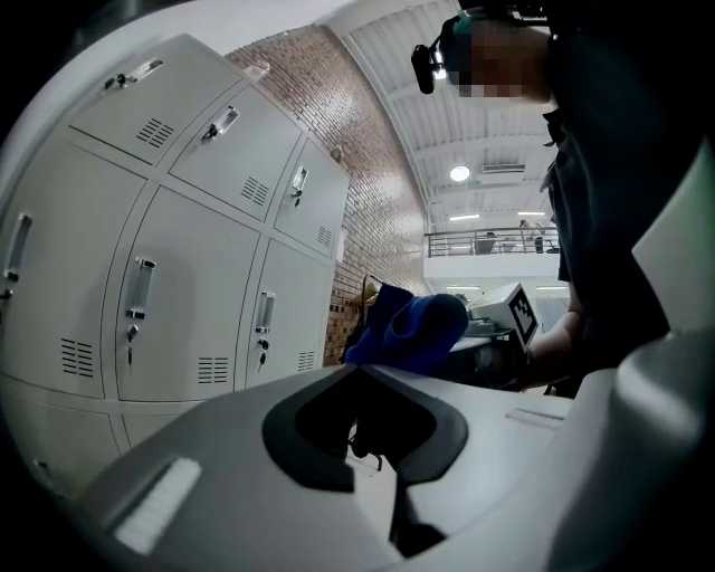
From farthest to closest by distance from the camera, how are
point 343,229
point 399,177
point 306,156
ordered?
point 399,177
point 343,229
point 306,156

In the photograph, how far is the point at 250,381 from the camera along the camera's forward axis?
0.355 m

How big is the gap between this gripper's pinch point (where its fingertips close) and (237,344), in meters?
0.383

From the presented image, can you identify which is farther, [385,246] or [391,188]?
[391,188]

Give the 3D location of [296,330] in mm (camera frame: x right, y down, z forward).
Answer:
(-189, 145, 498)

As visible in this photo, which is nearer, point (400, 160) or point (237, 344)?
point (237, 344)

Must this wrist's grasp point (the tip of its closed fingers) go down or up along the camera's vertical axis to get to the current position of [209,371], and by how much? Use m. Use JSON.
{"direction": "down", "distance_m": 0.139}

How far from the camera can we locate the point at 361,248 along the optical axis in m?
1.720

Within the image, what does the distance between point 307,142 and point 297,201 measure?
0.294 meters

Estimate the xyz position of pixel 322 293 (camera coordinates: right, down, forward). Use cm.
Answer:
(-12.8, 3.5, 60.3)

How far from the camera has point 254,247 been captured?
1.255ft

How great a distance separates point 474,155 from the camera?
3.464 meters

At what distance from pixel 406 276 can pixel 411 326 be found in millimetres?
3210

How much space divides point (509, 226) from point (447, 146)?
318.2 cm

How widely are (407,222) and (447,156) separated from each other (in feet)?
8.907

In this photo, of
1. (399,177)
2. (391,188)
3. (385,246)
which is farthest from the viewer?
(399,177)

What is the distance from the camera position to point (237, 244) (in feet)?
1.132

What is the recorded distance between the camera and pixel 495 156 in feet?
10.686

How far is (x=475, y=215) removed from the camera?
15.973ft

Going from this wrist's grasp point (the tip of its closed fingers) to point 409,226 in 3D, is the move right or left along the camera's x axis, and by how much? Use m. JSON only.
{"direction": "right", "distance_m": 1.153}

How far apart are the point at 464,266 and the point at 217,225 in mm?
5116

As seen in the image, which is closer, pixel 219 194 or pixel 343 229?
pixel 219 194

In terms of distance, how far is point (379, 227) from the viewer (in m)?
2.117

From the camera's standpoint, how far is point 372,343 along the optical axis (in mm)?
121

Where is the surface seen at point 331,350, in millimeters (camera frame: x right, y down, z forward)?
(-208, 529, 1277)

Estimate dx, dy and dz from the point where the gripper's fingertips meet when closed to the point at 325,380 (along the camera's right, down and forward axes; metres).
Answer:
(-0.025, 0.000, -0.025)

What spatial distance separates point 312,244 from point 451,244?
518.0 centimetres
